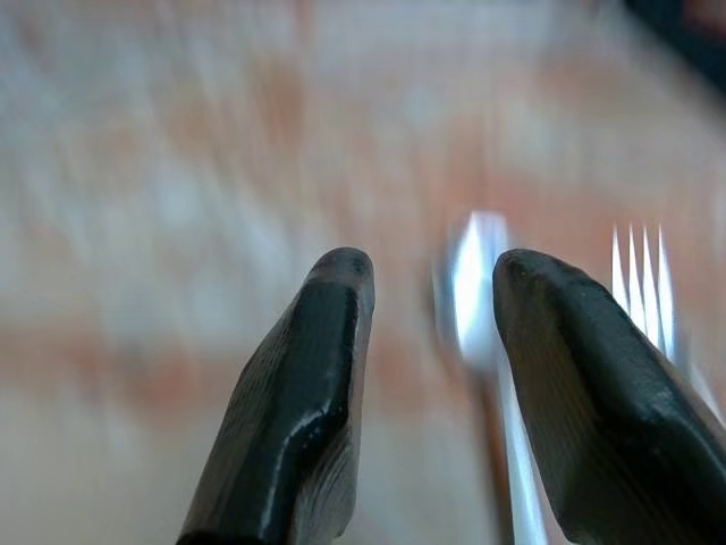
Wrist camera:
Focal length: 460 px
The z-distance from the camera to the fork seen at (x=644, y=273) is 20 centimeters.
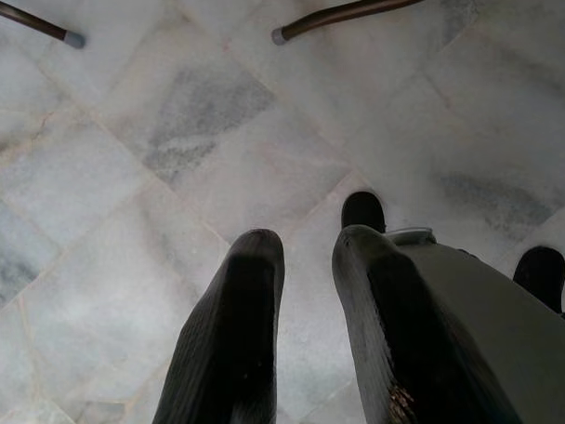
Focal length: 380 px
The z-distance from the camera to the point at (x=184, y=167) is 69 centimeters.
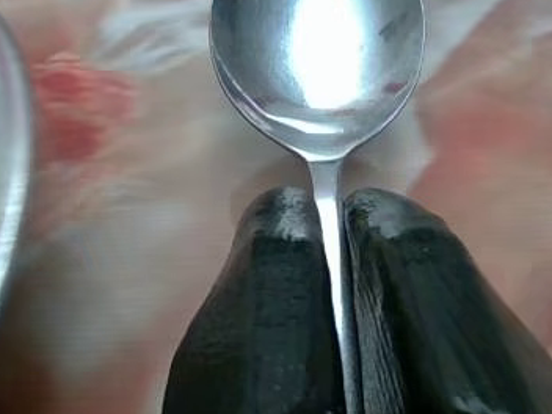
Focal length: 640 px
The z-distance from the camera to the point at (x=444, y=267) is 7 centimeters.
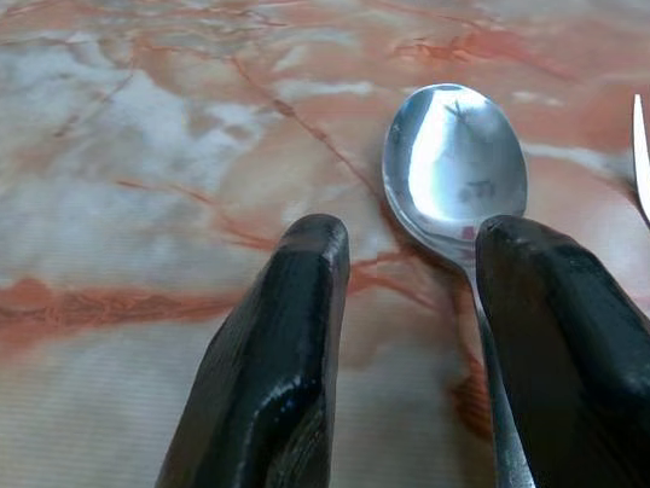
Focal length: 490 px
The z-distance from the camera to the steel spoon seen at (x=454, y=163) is 15 centimeters.
